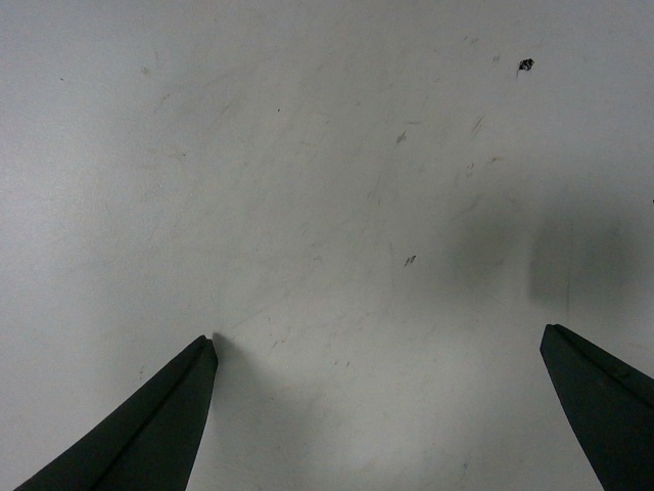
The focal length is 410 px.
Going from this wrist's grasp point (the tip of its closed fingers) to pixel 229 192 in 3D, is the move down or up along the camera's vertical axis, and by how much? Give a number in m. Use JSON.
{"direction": "up", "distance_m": 0.036}

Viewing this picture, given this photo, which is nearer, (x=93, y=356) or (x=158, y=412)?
(x=158, y=412)

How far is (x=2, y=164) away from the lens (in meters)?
0.090

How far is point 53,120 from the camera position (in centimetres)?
9.0

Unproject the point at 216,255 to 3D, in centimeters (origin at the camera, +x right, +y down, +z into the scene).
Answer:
(-2.7, 0.1, 9.8)

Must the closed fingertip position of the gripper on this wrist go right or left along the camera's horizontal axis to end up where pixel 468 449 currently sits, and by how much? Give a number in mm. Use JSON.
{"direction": "right", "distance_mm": 32}

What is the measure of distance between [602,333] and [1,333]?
0.519 ft

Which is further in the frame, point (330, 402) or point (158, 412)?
point (330, 402)

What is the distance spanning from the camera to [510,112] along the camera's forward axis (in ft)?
0.351

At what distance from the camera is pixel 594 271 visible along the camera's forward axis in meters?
0.114

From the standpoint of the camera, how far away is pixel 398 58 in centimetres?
9.9

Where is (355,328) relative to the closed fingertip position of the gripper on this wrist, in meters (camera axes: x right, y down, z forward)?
(-0.001, -0.002, 0.005)

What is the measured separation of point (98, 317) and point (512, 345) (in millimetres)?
108

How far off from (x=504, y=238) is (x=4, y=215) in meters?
0.123

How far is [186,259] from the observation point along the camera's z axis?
98 mm

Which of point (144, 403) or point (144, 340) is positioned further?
point (144, 340)

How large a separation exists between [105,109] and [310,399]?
0.085 meters

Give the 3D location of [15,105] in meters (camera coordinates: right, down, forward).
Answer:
(-0.069, -0.032, 0.089)

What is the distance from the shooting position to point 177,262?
98 millimetres

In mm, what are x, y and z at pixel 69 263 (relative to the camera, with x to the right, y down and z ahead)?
(-61, 3, 95)

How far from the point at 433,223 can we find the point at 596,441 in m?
0.058

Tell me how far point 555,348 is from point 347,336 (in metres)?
0.049

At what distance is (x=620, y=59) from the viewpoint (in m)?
0.110

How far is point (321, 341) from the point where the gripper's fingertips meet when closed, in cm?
1.0

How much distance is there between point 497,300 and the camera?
0.362ft
